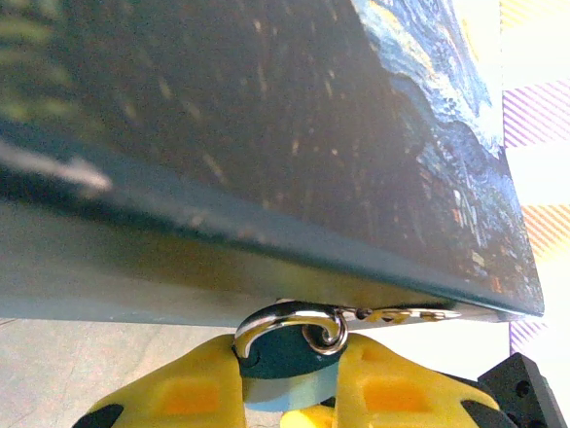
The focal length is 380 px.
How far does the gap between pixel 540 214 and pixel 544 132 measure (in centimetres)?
11.9

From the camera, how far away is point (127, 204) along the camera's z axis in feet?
0.103

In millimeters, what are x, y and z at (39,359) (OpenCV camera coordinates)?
(-68, 40, 105)

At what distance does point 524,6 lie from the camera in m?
0.553

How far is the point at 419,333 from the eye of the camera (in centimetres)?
29.6

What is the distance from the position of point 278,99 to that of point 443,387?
0.187 feet

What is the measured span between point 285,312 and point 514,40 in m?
0.664

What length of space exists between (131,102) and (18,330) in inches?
3.89

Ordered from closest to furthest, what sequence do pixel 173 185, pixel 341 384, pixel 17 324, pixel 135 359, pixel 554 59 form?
pixel 173 185 < pixel 341 384 < pixel 17 324 < pixel 135 359 < pixel 554 59

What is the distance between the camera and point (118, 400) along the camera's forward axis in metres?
0.064

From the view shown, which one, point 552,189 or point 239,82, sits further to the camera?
point 552,189

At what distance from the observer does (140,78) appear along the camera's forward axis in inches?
1.33

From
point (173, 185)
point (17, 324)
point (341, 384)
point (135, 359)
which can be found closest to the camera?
point (173, 185)

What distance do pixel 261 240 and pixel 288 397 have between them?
2.30 inches

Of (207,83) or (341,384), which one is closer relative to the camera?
(207,83)

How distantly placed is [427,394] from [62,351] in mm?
99

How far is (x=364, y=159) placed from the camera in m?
0.061

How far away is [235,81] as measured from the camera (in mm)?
43

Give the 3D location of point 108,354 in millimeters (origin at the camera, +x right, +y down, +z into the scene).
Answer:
(-55, 44, 119)

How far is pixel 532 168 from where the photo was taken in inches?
22.07

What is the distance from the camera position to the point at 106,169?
0.098 ft

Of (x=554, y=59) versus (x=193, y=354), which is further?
(x=554, y=59)

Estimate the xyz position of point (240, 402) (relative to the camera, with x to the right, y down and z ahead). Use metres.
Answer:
(-0.008, 0.034, 0.069)
